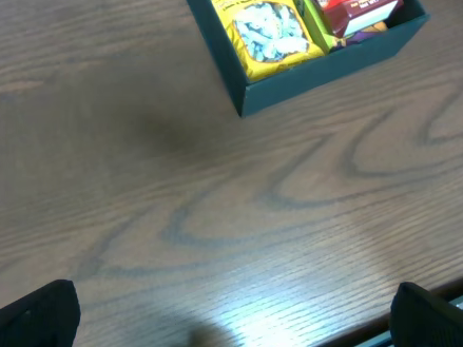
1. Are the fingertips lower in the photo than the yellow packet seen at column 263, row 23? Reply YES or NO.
YES
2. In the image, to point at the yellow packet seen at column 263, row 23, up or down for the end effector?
Up
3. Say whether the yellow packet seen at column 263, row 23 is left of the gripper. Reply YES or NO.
NO
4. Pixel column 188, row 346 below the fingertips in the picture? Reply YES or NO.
YES
